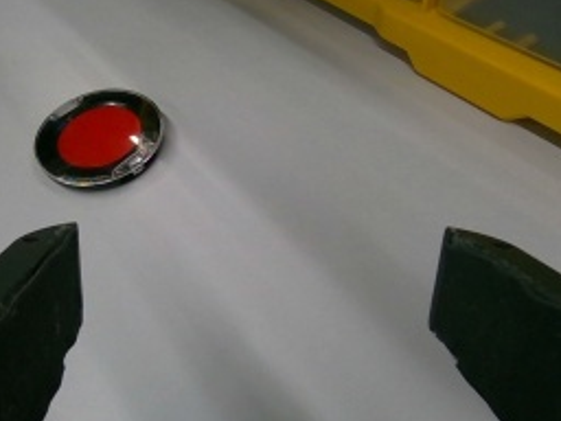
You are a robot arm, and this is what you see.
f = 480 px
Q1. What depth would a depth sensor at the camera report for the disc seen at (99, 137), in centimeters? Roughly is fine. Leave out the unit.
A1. 22

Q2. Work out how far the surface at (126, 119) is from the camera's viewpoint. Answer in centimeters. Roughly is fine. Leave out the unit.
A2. 22

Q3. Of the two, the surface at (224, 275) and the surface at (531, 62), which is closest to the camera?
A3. surface at (224, 275)

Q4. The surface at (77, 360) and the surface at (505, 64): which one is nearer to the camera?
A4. surface at (77, 360)

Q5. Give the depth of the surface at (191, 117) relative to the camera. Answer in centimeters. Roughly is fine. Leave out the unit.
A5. 23

